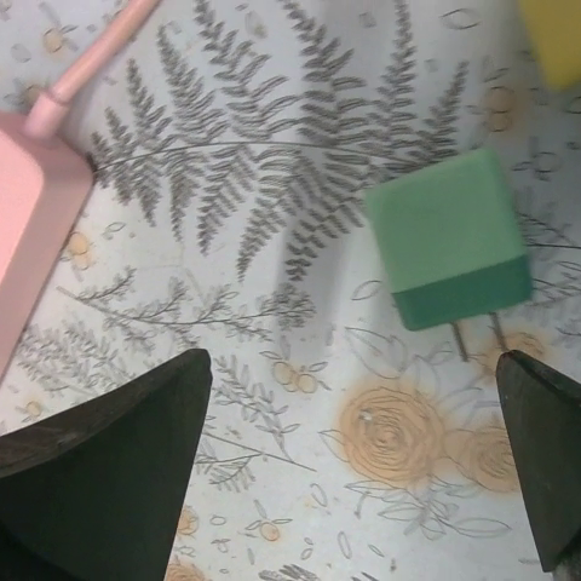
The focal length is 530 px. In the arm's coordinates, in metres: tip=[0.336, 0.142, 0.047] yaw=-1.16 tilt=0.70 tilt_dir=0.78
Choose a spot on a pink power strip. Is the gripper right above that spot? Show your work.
Pink power strip: pixel (13, 178)
Where the gripper would land: (389, 321)
Gap right in the picture ≈ -0.133 m
Gap up in the picture ≈ 0.051 m
Picture right, in the arm's axes = (cos(yaw), sin(yaw)) = (cos(-1.16), sin(-1.16)) = (0.399, -0.917)
Picture up, in the arm's axes = (-sin(yaw), cos(yaw)) = (0.917, 0.399)
Move = gap right · picture right + gap up · picture up = -0.133 · (0.399, -0.917) + 0.051 · (0.917, 0.399) = (-0.006, 0.142) m
New position = tip + move = (0.336, 0.142) + (-0.006, 0.142) = (0.330, 0.284) m
Distance to move = √((-0.006)² + 0.142²) = 0.142 m
Lined up (within 0.02 m)? 0.142 ≥ 0.02, so no
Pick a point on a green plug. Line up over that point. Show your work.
Green plug: pixel (442, 211)
Where the gripper would land: (389, 321)
Gap right in the picture ≈ 0.022 m
Gap up in the picture ≈ 0.041 m
Picture right, in the arm's axes = (cos(yaw), sin(yaw)) = (cos(-1.16), sin(-1.16)) = (0.399, -0.917)
Picture up, in the arm's axes = (-sin(yaw), cos(yaw)) = (0.917, 0.399)
Move = gap right · picture right + gap up · picture up = 0.022 · (0.399, -0.917) + 0.041 · (0.917, 0.399) = (0.046, -0.004) m
New position = tip + move = (0.336, 0.142) + (0.046, -0.004) = (0.382, 0.138) m
Distance to move = √(0.046² + (-0.004)²) = 0.046 m
Lined up before the move (within 0.02 m)? 0.046 ≥ 0.02, so no
